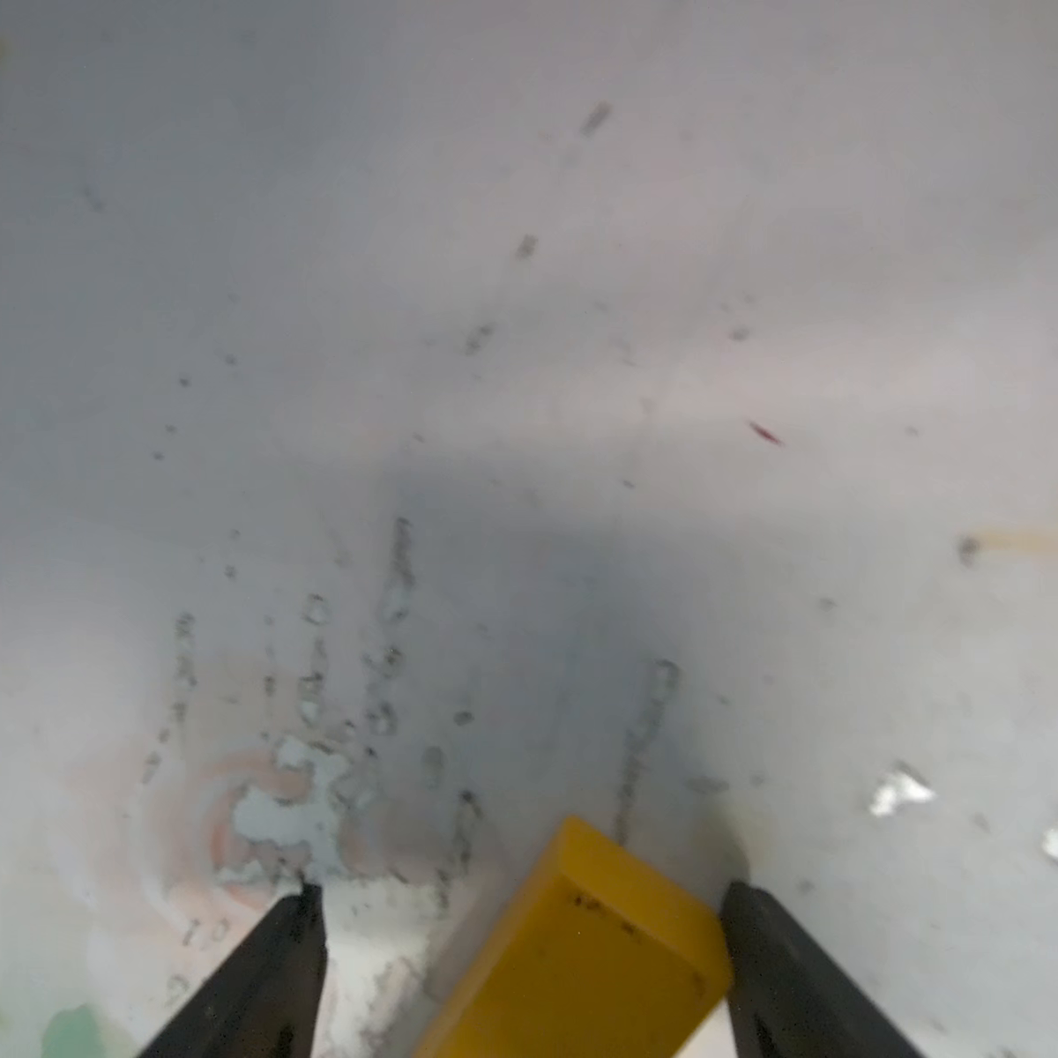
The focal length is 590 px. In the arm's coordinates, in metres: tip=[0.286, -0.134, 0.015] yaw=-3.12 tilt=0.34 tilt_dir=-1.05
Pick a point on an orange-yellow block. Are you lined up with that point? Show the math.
Orange-yellow block: at (599, 972)
Spot straight below the gripper: (521, 898)
Gap right in the picture ~ 0.013 m
Gap up in the picture ~ 0.001 m
Picture right, in the arm's axes = (cos(yaw), sin(yaw)) = (cos(-3.12), sin(-3.12)) = (-1.000, -0.022)
Picture up, in the arm's axes = (-sin(yaw), cos(yaw)) = (0.022, -1.000)
Move = gap right * picture right + gap up * picture up = 0.013 * (-1.000, -0.022) + 0.001 * (0.022, -1.000) = (-0.013, -0.001) m
Goal = tip + move = (0.286, -0.134) + (-0.013, -0.001) = (0.273, -0.135) m
Distance to move = sqrt((-0.013)**2 + (-0.001)**2) = 0.013 m
Lined up (within 0.02 m)? 0.013 < 0.02, so yes
